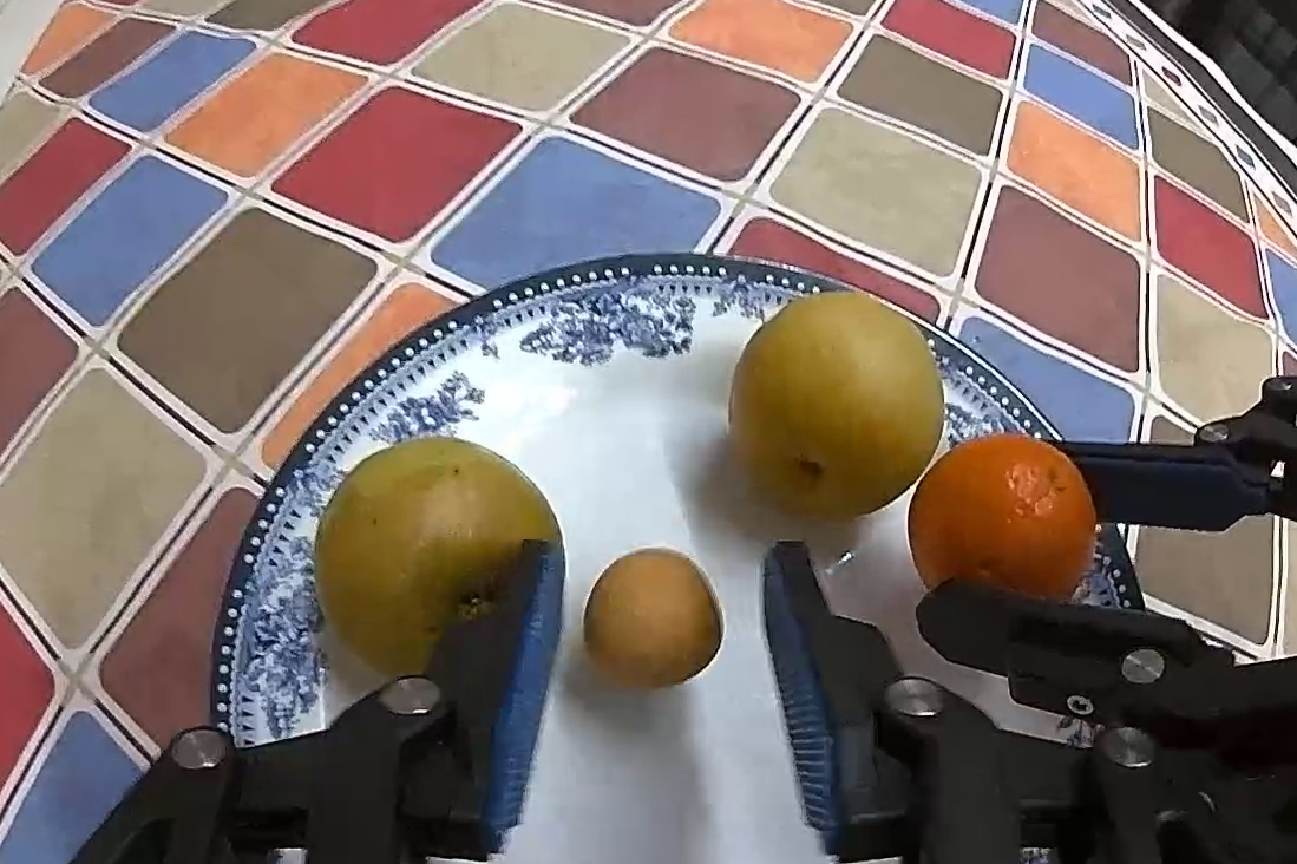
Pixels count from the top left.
Which direction word would guide someone correctly about where the small tan fruit near (654, 622) is relative to the orange near (1001, 505), left or right?
left
Left or right: which direction should I push the orange near (1001, 505) to widen its gap from the photo's centre line?
right
